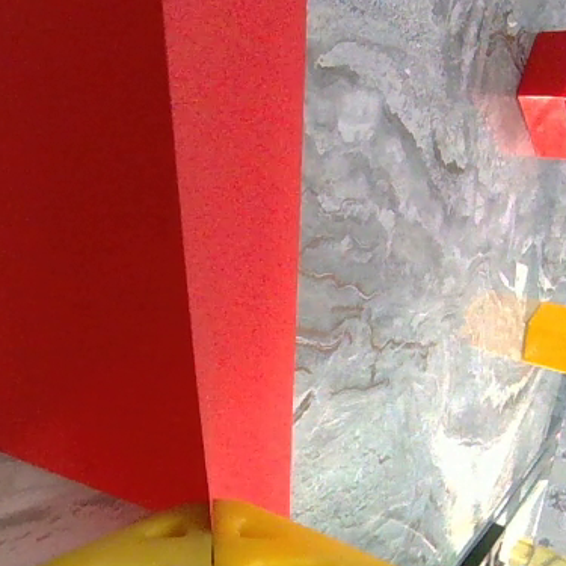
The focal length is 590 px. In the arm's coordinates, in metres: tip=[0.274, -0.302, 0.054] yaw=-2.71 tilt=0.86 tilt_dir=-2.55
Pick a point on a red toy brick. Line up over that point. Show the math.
Red toy brick: pixel (560, 91)
Spot straight below the gripper: (60, 446)
Error right in the image ≈ 0.249 m
Error up in the image ≈ 0.072 m
Image right, in the arm's axes = (cos(yaw), sin(yaw)) = (cos(-2.71), sin(-2.71)) = (-0.908, -0.418)
Image up, in the arm's axes = (-sin(yaw), cos(yaw)) = (0.418, -0.908)
Move = error right × image right + error up × image up = 0.249 × (-0.908, -0.418) + 0.072 × (0.418, -0.908) = (-0.196, -0.169) m
New position = tip + move = (0.274, -0.302) + (-0.196, -0.169) = (0.078, -0.471) m
Distance to move = √((-0.196)² + (-0.169)²) = 0.259 m
Lined up already (within 0.02 m)? 0.259 ≥ 0.02, so no
